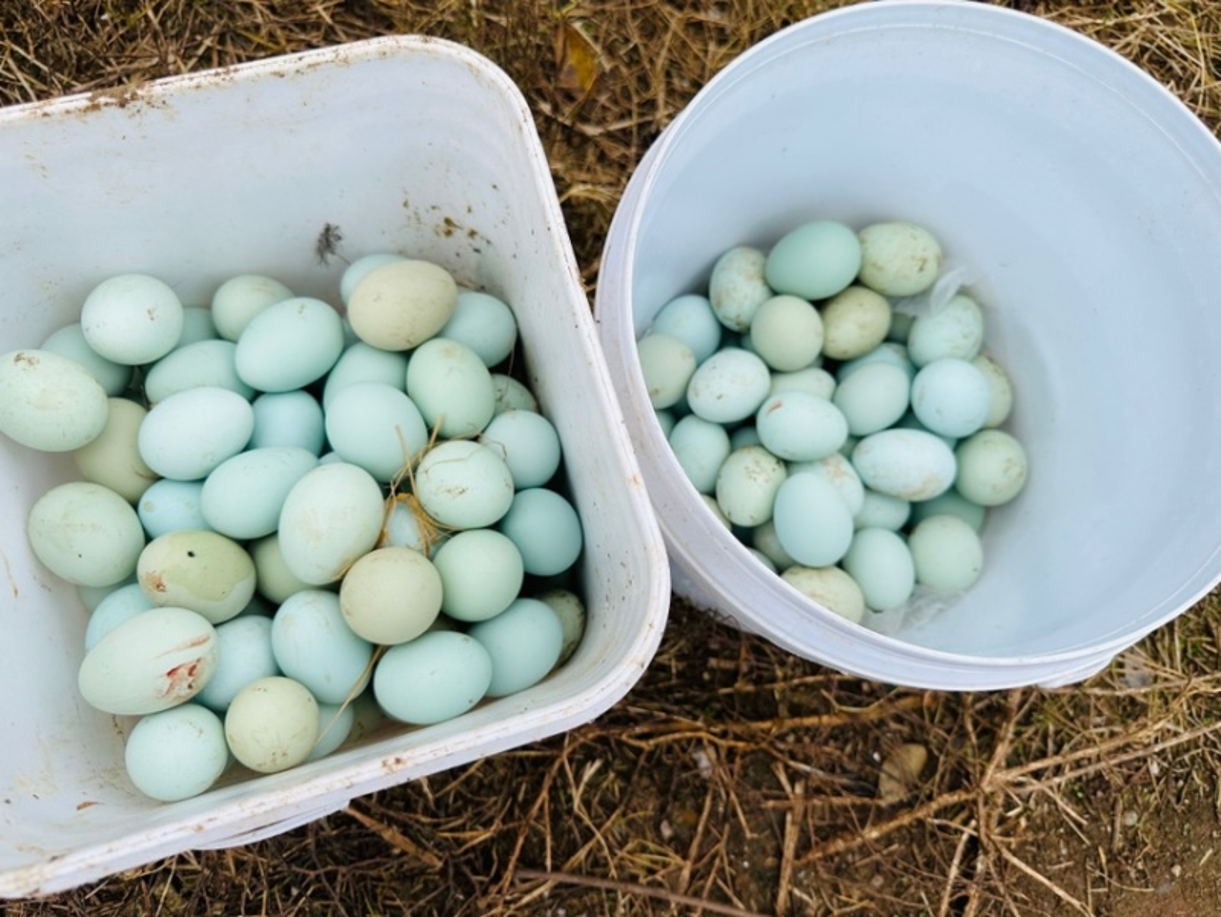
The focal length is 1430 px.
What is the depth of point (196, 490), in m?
0.628
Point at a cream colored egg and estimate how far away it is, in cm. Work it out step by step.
Pixel: (150, 662)
Edge pixels: (81, 693), (215, 633)
Apparent size = √((215 - 81)² + (693 - 633)²) = 147 px
Actual size ≈ 5.8 cm
Distance from the camera = focal length × actual size / apparent size = 1430 × 5.8 / 147 = 56.4 cm
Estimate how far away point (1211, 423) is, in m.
0.681
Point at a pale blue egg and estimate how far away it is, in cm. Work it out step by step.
Pixel: (330, 522)
Edge pixels: (298, 579), (360, 469)
Apparent size = √((360 - 298)² + (579 - 469)²) = 126 px
Actual size ≈ 5.2 cm
Distance from the camera = focal length × actual size / apparent size = 1430 × 5.2 / 126 = 59.0 cm
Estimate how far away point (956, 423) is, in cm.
73.3
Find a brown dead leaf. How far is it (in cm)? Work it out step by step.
Pixel: (576, 58)
Edge pixels: (568, 20), (583, 95)
Apparent size = √((583 - 568)² + (95 - 20)²) = 76 px
Actual size ≈ 4.5 cm
Distance from the camera = focal length × actual size / apparent size = 1430 × 4.5 / 76 = 84.7 cm
